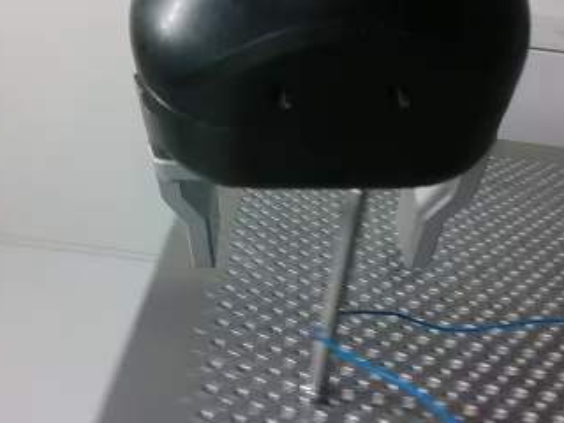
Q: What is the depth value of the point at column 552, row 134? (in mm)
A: I'd estimate 1232 mm.
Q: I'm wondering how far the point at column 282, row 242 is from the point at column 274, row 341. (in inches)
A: Looks like 4.9 in.
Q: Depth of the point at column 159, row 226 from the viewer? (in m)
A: It's about 1.430 m away.
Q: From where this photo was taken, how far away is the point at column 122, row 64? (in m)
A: 1.198 m from the camera.
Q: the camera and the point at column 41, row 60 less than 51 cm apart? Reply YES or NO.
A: NO
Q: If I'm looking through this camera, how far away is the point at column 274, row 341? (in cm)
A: The depth is 38.4 cm.
